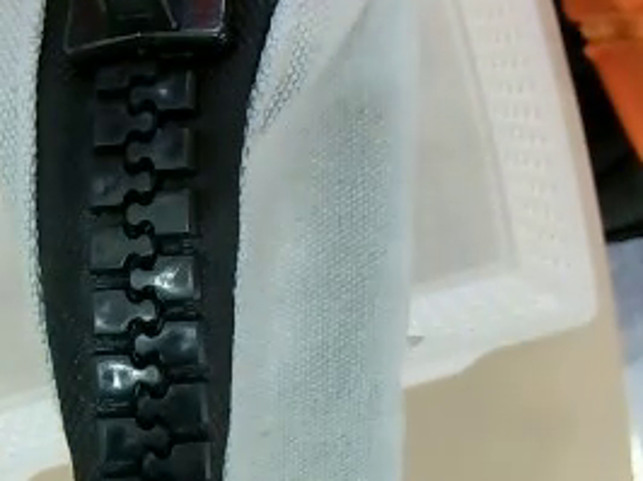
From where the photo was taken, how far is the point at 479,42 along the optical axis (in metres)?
0.430

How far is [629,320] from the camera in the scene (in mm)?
1441

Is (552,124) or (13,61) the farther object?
(552,124)

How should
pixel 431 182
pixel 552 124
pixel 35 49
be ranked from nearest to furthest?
pixel 35 49 < pixel 552 124 < pixel 431 182

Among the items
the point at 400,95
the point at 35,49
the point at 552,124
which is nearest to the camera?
the point at 35,49

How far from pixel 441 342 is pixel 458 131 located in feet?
0.371

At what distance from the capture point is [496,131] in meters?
0.444

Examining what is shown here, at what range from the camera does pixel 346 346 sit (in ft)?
0.507

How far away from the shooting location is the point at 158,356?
97mm

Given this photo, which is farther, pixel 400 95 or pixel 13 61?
pixel 400 95

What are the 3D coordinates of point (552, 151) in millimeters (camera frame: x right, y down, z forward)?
(105, -42, 388)

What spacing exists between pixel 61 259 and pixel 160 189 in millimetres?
14

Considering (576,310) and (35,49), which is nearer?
(35,49)

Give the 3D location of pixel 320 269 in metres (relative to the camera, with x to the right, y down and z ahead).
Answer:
(0.000, 0.005, 0.150)

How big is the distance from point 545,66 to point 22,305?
27.9 centimetres

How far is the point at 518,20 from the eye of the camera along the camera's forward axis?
0.382 meters

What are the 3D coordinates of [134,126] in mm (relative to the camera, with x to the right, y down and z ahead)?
(-21, -13, 97)

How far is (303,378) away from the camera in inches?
6.03

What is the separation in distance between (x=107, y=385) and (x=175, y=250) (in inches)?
0.69

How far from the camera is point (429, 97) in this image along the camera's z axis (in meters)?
0.442

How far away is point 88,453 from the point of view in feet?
0.325

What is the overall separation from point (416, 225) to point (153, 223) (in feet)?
1.188
